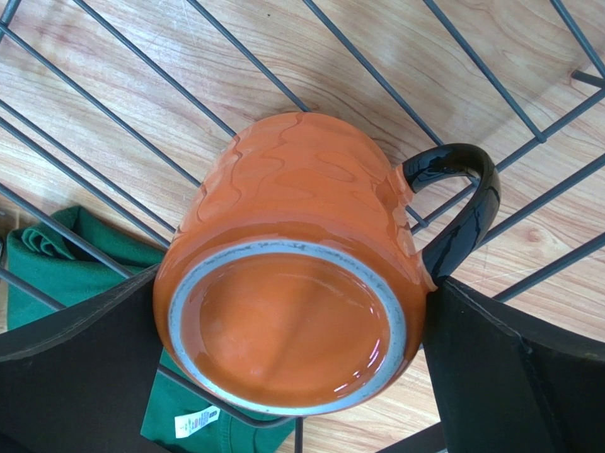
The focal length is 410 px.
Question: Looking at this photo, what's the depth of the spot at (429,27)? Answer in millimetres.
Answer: 171 millimetres

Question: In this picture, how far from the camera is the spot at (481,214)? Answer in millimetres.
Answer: 136 millimetres

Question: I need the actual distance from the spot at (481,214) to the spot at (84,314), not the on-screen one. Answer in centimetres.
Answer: 12 centimetres

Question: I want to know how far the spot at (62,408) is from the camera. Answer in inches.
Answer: 3 inches

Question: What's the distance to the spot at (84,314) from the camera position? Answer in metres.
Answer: 0.09 metres

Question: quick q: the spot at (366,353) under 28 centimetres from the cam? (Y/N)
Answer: Y

